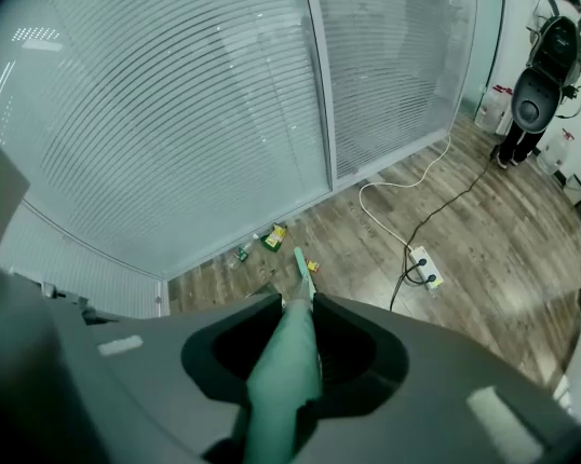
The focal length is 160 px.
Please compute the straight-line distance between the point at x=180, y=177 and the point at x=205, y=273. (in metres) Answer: about 0.606 m
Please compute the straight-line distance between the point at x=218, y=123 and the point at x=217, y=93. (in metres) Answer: about 0.098 m
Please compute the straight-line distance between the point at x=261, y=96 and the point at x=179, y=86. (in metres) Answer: about 0.255 m
